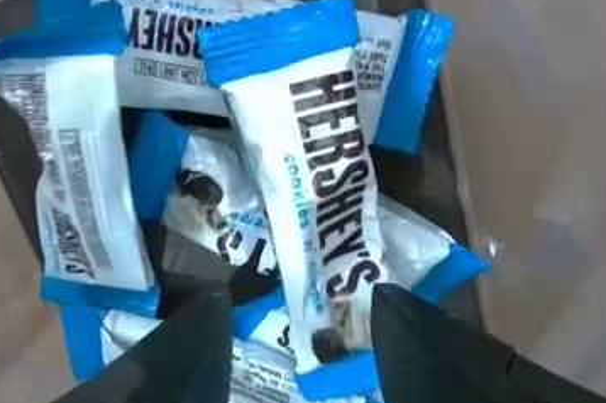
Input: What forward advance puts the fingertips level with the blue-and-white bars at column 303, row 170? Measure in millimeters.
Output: 15 millimeters
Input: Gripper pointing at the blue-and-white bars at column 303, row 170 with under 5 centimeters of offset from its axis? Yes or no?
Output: yes
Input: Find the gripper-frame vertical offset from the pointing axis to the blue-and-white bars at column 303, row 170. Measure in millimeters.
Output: up 24 millimeters
